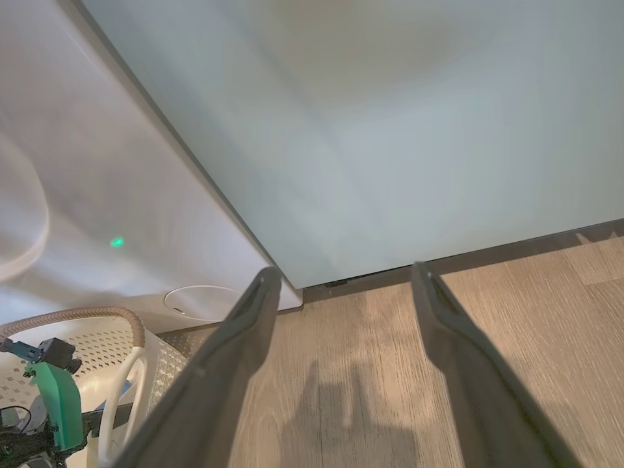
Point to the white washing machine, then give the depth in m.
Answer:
(95,163), 0.251 m

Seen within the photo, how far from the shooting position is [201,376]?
0.07 meters

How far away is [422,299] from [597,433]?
0.39 m

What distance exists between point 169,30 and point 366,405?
41.8 cm

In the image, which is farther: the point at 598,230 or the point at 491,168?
the point at 598,230

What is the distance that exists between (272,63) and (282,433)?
416mm

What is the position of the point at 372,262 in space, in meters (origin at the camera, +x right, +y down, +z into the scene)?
(0.075, 0.035, 0.381)

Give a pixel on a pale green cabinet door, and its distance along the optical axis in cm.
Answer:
(387, 130), 23.4 cm

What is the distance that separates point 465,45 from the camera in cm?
18.5

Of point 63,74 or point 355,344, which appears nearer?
point 63,74

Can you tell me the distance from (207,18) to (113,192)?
167 mm

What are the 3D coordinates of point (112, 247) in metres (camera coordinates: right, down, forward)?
(-0.197, 0.014, 0.334)

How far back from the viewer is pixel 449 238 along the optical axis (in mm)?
350

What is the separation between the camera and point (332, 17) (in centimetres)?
17.4

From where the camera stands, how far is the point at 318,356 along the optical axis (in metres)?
0.45

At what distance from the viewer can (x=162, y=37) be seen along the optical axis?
18.2cm

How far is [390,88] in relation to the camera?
208mm

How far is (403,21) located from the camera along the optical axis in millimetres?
176

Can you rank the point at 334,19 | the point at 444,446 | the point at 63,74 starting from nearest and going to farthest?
the point at 334,19
the point at 63,74
the point at 444,446
